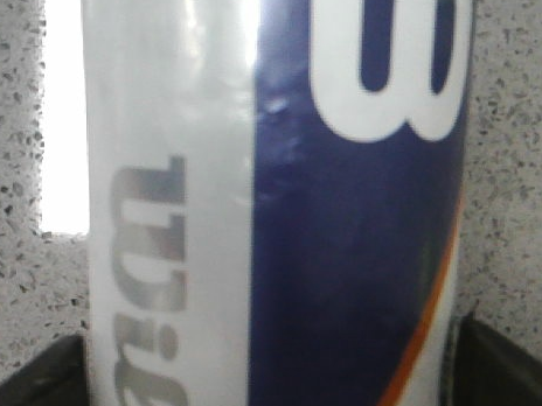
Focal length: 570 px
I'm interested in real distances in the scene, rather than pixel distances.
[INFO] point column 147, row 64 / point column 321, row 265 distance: 42 millimetres
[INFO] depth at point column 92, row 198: 102 millimetres
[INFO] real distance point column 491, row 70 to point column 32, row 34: 126 millimetres
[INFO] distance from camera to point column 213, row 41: 87 millimetres
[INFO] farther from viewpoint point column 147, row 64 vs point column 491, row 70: Point column 491, row 70
